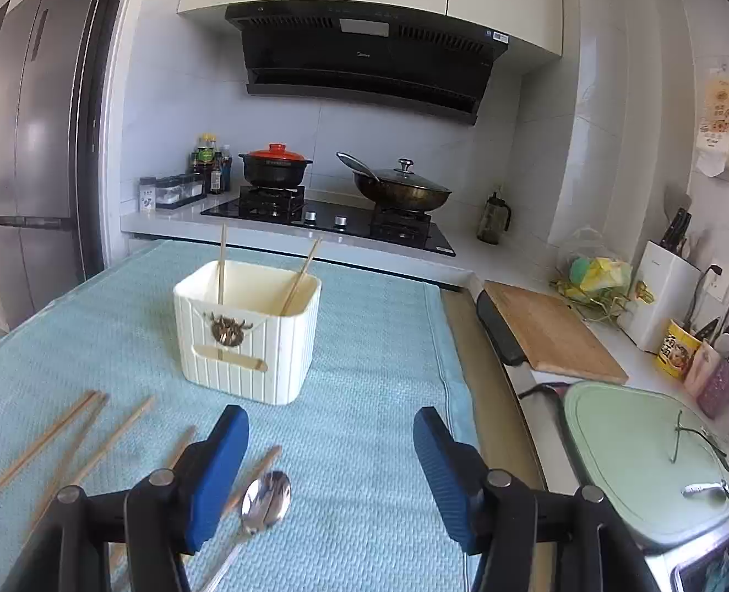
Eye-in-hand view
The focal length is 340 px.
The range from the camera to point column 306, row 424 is 36.9cm.
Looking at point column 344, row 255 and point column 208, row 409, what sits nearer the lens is point column 208, row 409.
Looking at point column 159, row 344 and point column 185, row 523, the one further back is point column 159, row 344.
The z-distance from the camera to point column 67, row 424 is 25.8cm.
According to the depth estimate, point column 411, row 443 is 37.6cm from the camera.
